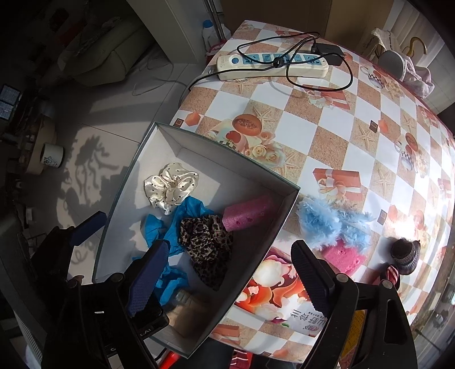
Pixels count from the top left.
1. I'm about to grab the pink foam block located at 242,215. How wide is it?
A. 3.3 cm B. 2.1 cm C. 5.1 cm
A
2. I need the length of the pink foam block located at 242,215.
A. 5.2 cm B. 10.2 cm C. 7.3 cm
C
